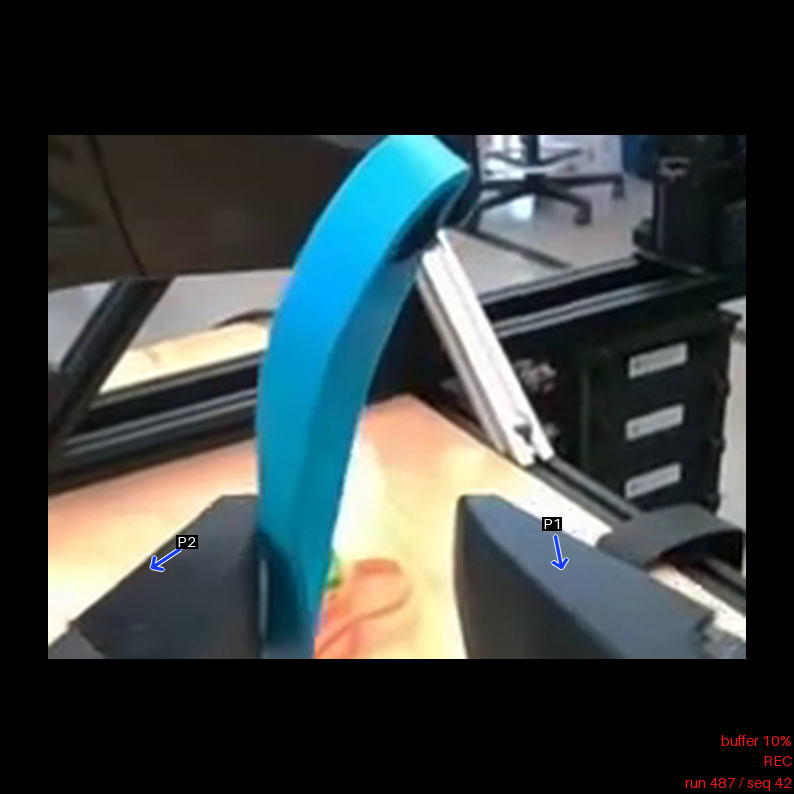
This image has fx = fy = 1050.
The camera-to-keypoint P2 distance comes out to 8.4 centimetres.
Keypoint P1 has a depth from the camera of 8.9 centimetres.
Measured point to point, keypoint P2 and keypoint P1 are 3.4 centimetres apart.
